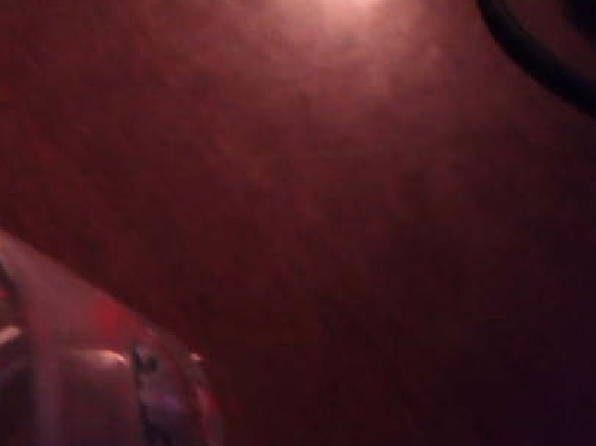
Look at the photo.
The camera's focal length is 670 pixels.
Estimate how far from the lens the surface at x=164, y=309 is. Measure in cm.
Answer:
The distance from the camera to the surface at x=164, y=309 is 18.1 centimeters.
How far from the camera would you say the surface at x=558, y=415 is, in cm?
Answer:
The camera sees the surface at x=558, y=415 at a depth of 15.6 centimeters.
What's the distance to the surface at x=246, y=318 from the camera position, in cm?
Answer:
The distance between the lens and the surface at x=246, y=318 is 17.6 centimeters.
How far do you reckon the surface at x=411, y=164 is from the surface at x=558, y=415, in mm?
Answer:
The surface at x=558, y=415 lies at a distance from the surface at x=411, y=164 of about 73 millimeters.
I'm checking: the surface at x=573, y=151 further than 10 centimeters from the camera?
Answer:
yes
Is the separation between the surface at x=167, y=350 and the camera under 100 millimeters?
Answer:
no
